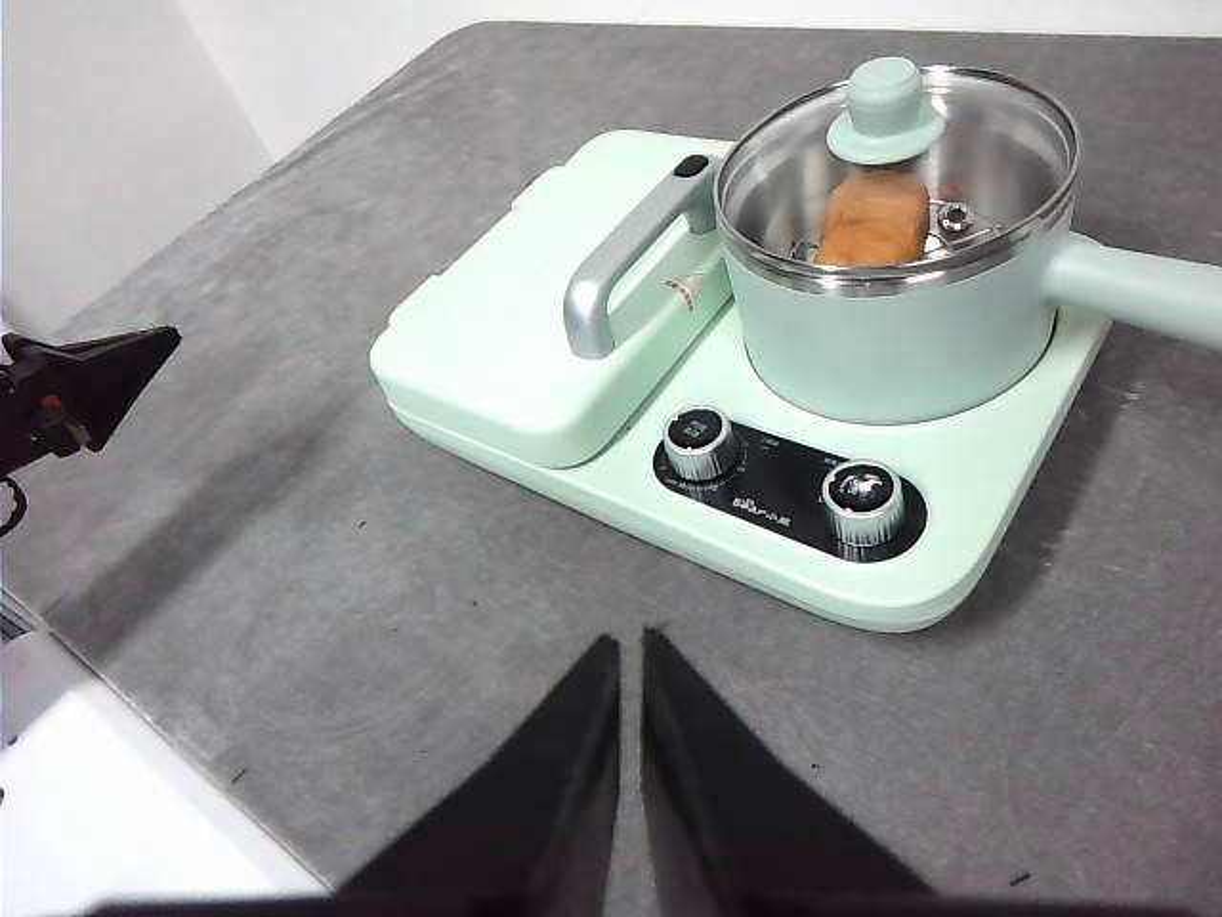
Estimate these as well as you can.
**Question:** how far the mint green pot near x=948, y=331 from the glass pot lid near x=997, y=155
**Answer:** 10.2 cm

